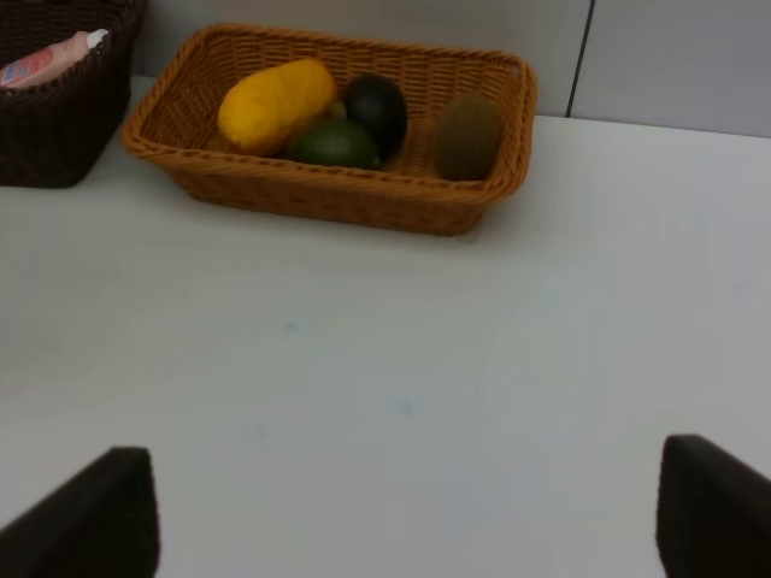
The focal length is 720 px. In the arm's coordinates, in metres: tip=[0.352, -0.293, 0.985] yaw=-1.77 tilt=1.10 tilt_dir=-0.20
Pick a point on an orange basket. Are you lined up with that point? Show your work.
Orange basket: at (327, 199)
Spot straight below the gripper: below the image
Error right in the image ≈ -0.049 m
Error up in the image ≈ 0.347 m
Image right, in the arm's axes = (cos(yaw), sin(yaw)) = (cos(-1.77), sin(-1.77)) = (-0.198, -0.980)
Image up, in the arm's axes = (-sin(yaw), cos(yaw)) = (0.980, -0.198)
Move = error right × image right + error up × image up = -0.049 × (-0.198, -0.980) + 0.347 × (0.980, -0.198) = (0.350, -0.021) m
Target = tip + move = (0.352, -0.293) + (0.350, -0.021) = (0.702, -0.314) m
Distance to move = √(0.350² + (-0.021)²) = 0.351 m
Lined up (within 0.02 m)? 0.351 ≥ 0.02, so no
